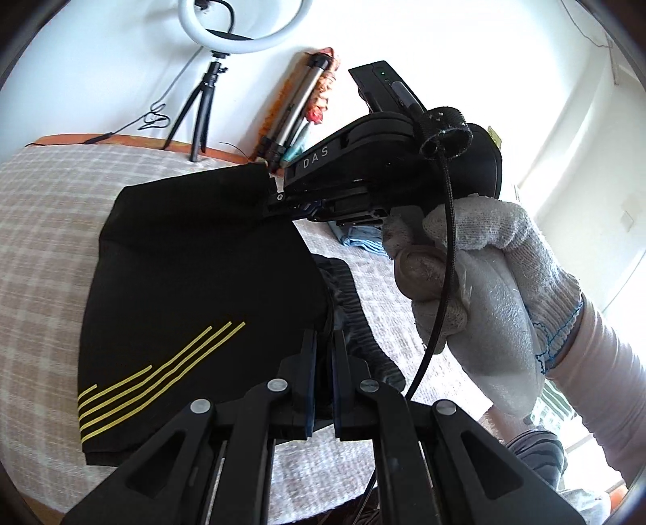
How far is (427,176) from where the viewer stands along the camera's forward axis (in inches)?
4.65

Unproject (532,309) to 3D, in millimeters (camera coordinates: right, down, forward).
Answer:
(118, 21, 103)

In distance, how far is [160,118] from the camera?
1.263 feet

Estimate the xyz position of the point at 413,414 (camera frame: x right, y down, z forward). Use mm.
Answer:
(29, 46, 68)

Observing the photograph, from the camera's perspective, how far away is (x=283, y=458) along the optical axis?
0.16 metres

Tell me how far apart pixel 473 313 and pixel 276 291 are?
130 mm

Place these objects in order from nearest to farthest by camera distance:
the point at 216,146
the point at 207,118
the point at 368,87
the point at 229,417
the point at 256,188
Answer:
the point at 229,417, the point at 368,87, the point at 256,188, the point at 207,118, the point at 216,146

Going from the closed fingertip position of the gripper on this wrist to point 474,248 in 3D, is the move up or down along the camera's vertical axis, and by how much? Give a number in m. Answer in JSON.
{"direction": "up", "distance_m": 0.048}

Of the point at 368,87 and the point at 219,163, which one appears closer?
the point at 368,87

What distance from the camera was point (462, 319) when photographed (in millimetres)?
117

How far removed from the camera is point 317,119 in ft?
1.54

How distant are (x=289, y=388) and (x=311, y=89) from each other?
0.54m

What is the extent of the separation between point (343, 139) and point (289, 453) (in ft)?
0.77

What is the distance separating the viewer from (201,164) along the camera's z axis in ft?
1.31

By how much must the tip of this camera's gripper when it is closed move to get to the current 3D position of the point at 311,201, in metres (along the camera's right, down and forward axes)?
(-0.009, -0.089, 0.052)

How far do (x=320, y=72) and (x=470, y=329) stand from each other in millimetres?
536

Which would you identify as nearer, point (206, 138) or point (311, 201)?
point (311, 201)

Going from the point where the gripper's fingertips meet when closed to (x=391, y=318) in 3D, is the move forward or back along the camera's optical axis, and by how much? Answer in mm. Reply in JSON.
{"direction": "forward", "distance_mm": 212}

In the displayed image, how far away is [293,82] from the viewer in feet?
1.39

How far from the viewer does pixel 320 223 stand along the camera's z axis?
1.465 ft

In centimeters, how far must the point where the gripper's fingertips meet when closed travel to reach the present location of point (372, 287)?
25.9

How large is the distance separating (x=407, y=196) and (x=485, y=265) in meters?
0.06

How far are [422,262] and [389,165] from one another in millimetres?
57

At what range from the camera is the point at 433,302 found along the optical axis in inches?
5.29

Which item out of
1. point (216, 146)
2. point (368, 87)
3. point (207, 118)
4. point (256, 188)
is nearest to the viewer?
point (368, 87)

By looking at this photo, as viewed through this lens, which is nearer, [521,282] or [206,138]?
[521,282]

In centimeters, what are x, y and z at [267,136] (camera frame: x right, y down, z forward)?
(-12.6, -30.7, 48.9)
